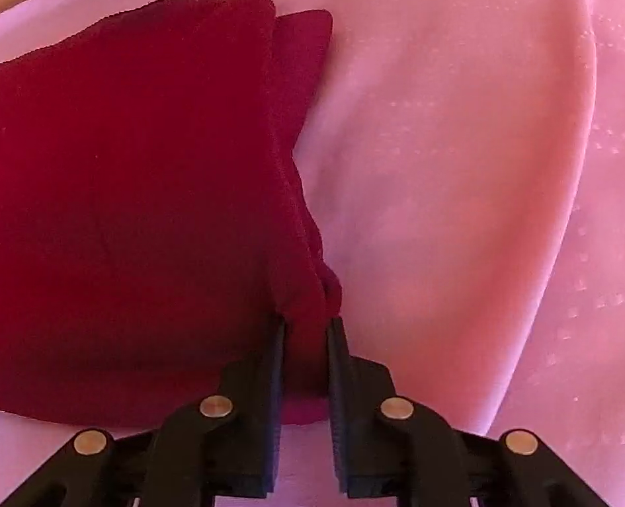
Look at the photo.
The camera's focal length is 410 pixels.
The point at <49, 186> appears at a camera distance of 12.8 centimetres.
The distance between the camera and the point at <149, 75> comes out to 14.9 centimetres.
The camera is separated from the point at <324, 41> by 19.5 centimetres.
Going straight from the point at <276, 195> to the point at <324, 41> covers 12.1 centimetres.
